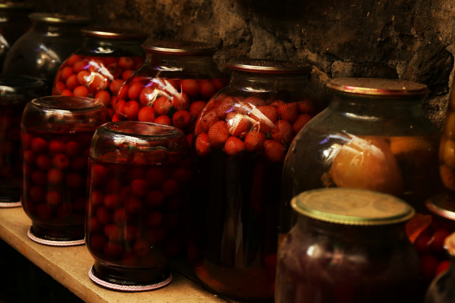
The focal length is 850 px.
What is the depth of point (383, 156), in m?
0.710
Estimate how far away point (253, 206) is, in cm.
82.8
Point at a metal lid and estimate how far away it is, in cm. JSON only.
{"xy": [353, 207], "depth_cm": 64.9}
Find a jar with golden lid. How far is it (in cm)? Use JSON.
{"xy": [365, 143], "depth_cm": 71.4}
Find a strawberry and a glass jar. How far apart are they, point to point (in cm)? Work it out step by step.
Strawberry: pixel (238, 124), depth ≈ 81.1 cm
Glass jar: pixel (245, 174), depth ≈ 82.1 cm
Difference across the image ≈ 4.9 cm
Depth difference = 82.1 − 81.1 = 1.0 cm
Distance = √(difference across the image² + depth difference²) = √(4.9² + 1.0²) = 5.0 cm
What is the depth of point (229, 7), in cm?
106.0
